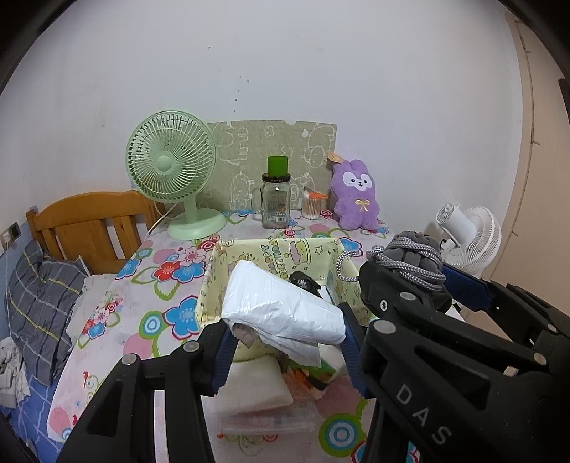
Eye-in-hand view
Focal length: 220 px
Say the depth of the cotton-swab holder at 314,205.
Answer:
0.625 meters
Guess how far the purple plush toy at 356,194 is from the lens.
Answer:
0.574 meters
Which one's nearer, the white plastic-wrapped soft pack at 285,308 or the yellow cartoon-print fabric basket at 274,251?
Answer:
the white plastic-wrapped soft pack
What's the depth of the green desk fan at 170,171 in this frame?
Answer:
0.392 meters
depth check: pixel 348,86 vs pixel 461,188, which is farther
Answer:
pixel 461,188
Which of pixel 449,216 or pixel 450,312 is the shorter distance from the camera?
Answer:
pixel 450,312
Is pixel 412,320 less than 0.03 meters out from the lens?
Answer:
nope
